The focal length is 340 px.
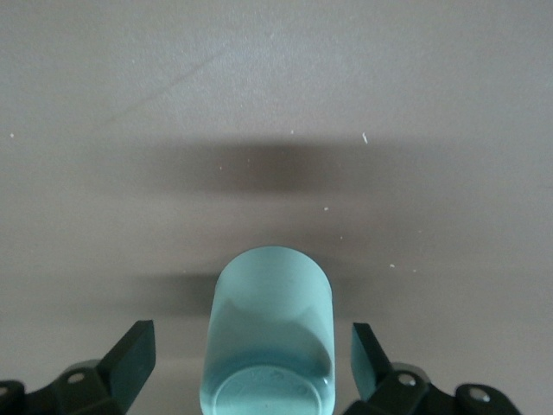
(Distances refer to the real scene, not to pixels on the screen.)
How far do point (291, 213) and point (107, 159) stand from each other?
109 mm

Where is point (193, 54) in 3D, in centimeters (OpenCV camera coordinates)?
(-4.4, -8.0, 17.4)

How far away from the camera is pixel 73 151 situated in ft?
0.616

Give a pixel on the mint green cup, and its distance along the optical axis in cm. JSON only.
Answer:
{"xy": [267, 333], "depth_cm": 13.5}

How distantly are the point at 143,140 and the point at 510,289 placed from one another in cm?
23.9

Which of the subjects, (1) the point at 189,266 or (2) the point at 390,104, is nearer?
(2) the point at 390,104

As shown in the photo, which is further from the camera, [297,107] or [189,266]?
[189,266]

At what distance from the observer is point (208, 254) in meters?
0.204

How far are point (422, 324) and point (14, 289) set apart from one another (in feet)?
0.866

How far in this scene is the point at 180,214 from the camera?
0.197 meters

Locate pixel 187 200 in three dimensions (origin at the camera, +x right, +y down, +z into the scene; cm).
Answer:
(-5.3, -0.5, 19.5)

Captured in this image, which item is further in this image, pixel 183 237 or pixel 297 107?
pixel 183 237

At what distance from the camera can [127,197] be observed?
195 millimetres

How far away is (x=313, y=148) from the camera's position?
0.186 meters

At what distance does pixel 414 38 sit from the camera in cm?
17.1

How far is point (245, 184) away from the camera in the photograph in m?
0.192

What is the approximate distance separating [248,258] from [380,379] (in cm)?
10.3

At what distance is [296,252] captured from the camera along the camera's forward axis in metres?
0.202
